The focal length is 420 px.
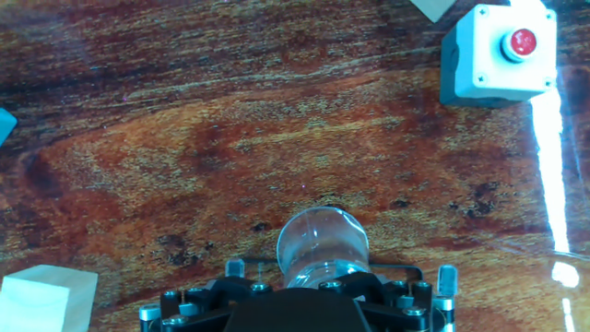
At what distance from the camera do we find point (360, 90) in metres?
0.441

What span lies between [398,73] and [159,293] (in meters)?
0.339

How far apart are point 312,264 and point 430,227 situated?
0.644 feet

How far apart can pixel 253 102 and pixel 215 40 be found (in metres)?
0.076

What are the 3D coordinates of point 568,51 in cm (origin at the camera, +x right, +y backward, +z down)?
(29.3, -45.2, -13.1)

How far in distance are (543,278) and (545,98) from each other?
0.632 ft

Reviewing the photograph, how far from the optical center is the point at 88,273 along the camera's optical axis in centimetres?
42.2

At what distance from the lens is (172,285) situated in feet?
1.404

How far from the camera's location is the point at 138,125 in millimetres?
431

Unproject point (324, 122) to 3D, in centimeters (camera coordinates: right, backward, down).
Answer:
(2.8, -43.9, -5.3)

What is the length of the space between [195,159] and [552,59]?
346mm

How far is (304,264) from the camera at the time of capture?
0.299m

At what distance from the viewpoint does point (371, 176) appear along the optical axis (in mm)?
439

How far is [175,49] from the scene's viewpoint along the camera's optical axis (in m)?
0.435

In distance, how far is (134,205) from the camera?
428mm

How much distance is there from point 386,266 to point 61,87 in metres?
0.382

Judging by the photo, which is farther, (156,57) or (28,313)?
(156,57)

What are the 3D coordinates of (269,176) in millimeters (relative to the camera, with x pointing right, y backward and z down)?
(-30, -435, 5)

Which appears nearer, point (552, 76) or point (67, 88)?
point (552, 76)

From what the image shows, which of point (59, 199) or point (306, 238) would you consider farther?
point (59, 199)

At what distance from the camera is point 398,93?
0.443 meters
